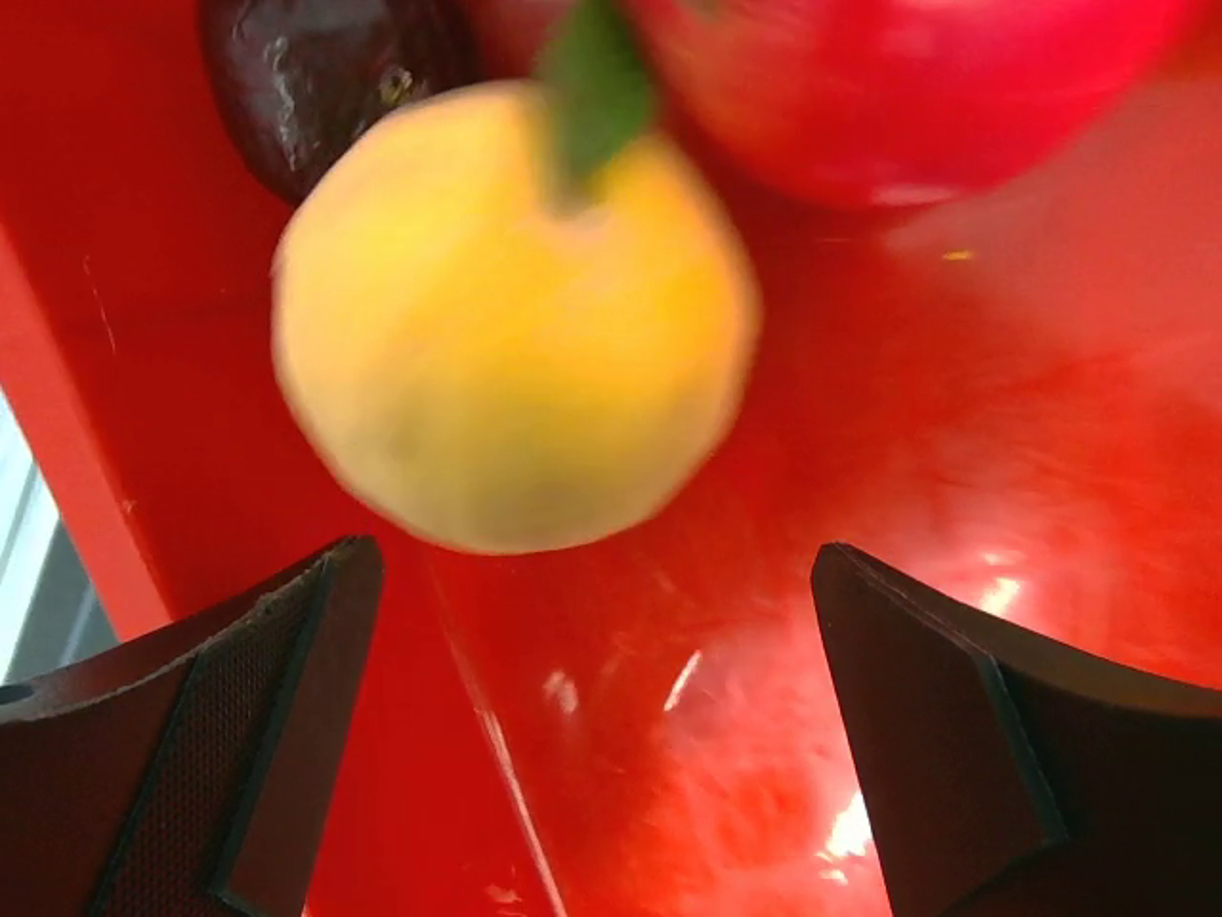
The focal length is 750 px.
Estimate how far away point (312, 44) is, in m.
0.14
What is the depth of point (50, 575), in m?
0.23
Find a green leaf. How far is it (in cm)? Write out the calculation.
Location: (596, 75)
Endpoints: (550, 103), (651, 83)
Span in pixels = √((651 − 550)² + (103 − 83)²) = 103 px
Actual span ≈ 1.6 cm
Depth = focal length × actual span ÷ span in pixels = 750 × 1.6 ÷ 103 = 11.7 cm
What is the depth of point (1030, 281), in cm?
15.9
